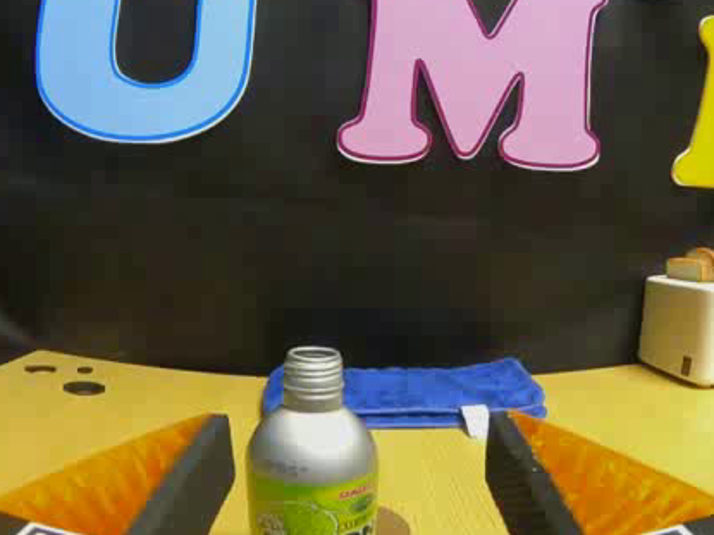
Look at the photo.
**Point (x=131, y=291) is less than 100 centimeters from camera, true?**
yes

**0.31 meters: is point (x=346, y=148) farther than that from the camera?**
yes

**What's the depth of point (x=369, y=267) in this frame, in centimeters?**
Along the camera's viewing axis, point (x=369, y=267) is 69.0 centimeters out.

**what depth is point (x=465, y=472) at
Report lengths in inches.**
The z-distance from the camera to point (x=465, y=472) is 18.6 inches.

